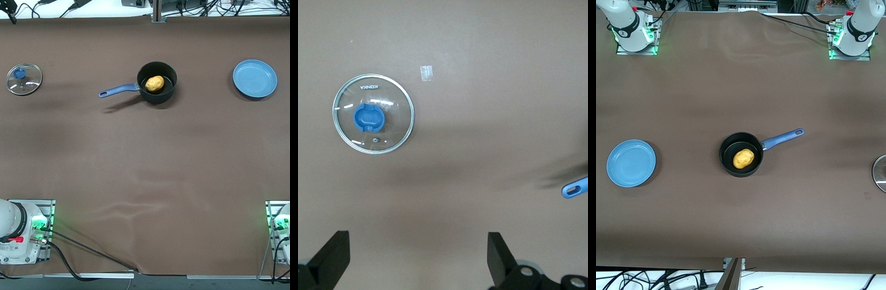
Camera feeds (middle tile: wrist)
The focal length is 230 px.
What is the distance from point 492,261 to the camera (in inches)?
5.38

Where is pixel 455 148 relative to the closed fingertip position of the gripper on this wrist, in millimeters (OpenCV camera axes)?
(44, -57, 365)

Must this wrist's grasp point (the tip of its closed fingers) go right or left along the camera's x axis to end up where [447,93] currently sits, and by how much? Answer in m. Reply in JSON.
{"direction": "right", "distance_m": 0.025}

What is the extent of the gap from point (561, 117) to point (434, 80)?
291 millimetres

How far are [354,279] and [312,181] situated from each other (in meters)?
0.284

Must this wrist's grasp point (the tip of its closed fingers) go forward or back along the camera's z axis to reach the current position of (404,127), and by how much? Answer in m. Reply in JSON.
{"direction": "forward", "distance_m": 0.345}

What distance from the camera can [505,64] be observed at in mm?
493

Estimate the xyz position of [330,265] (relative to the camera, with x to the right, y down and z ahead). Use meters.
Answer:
(-0.060, 0.064, 0.120)

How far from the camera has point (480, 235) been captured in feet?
1.921

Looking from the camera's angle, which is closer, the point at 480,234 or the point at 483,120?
the point at 483,120

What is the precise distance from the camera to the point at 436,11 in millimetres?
460

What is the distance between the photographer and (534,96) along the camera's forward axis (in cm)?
51.3

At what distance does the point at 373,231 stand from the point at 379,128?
0.274 metres

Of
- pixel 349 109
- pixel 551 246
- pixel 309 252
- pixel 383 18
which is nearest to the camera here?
pixel 383 18

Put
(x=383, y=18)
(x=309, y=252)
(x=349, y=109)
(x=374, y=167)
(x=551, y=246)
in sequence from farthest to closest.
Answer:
(x=551, y=246), (x=309, y=252), (x=374, y=167), (x=349, y=109), (x=383, y=18)

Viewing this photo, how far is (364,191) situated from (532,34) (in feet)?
1.640

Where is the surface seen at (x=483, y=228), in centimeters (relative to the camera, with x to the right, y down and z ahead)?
(10.1, 20.8, 58.1)

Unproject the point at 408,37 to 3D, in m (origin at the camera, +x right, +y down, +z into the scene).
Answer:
(-0.070, -0.216, 0.467)

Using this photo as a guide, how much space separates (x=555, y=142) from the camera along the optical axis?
54.0cm

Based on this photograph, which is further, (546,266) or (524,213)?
(546,266)

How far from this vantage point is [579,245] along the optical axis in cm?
61.1

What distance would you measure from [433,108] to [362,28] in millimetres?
213

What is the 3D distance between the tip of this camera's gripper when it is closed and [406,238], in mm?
450

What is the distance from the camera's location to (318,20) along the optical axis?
1.474 ft

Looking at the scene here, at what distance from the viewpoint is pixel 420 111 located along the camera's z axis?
50.4 centimetres

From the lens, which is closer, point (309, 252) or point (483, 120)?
point (483, 120)

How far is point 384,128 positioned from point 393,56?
150 mm
